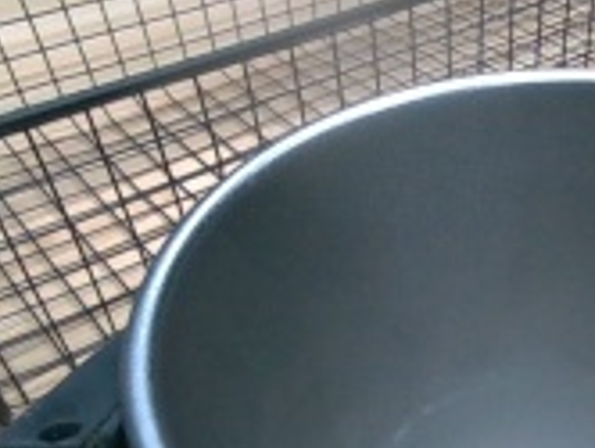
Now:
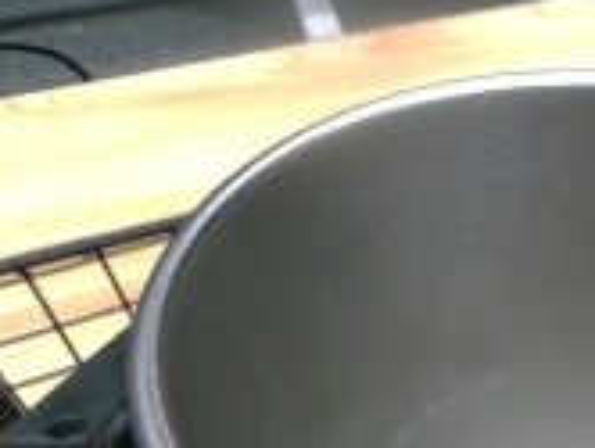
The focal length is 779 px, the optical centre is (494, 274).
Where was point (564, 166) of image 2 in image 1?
moved
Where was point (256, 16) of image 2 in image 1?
out of view
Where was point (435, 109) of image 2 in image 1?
moved
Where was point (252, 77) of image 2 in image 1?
out of view
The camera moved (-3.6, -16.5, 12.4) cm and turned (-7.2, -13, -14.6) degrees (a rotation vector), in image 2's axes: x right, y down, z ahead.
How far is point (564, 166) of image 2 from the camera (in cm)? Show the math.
Match in image 1: it moved, so can't triangulate
Estimated depth: about 9.8 cm
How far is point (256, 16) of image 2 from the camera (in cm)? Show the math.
Match in image 1: out of view, so can't triangulate
Estimated depth: about 152.8 cm
